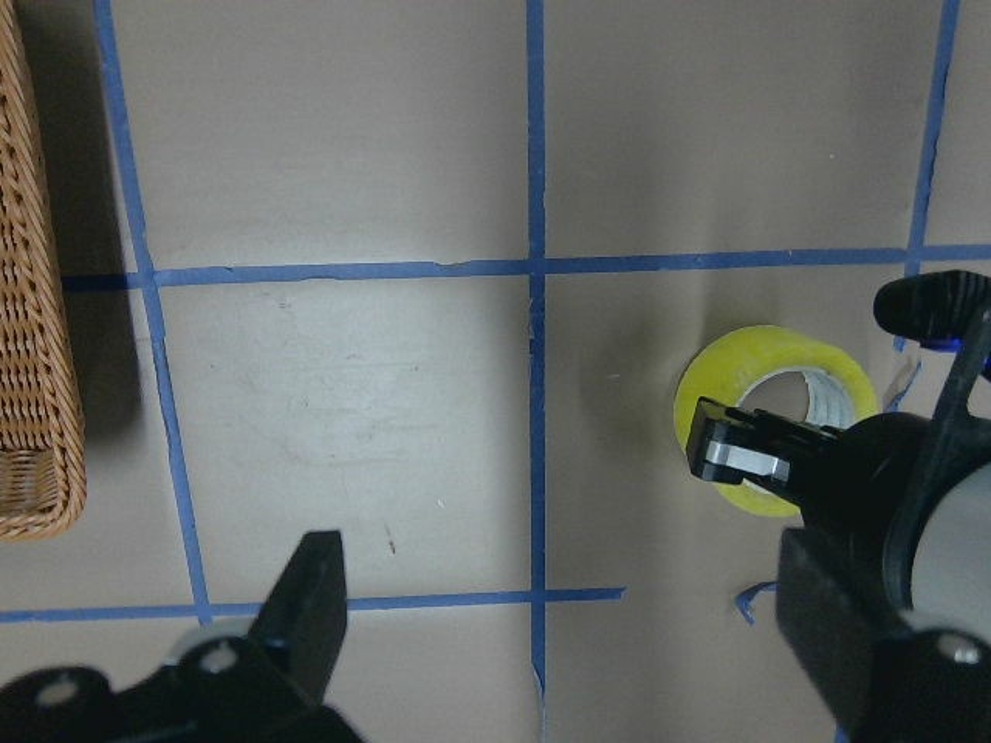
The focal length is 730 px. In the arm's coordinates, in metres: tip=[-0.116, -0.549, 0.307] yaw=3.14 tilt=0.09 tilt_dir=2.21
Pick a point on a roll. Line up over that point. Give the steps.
Roll: at (728, 381)
Spot straight below the gripper: (510, 296)
Offset right in the image ~ 0.125 m
Offset up in the image ~ -0.047 m
Image right, in the arm's axes = (cos(yaw), sin(yaw)) = (cos(3.14), sin(3.14)) = (-1.000, 0.002)
Image up, in the arm's axes = (-sin(yaw), cos(yaw)) = (-0.002, -1.000)
Move = offset right * image right + offset up * image up = 0.125 * (-1.000, 0.002) + (-0.047) * (-0.002, -1.000) = (-0.125, 0.047) m
Target = tip + move = (-0.116, -0.549) + (-0.125, 0.047) = (-0.241, -0.502) m
Distance to move = sqrt((-0.125)**2 + 0.047**2) = 0.134 m
Lined up before the move (within 0.02 m)? 0.134 >= 0.02, so no
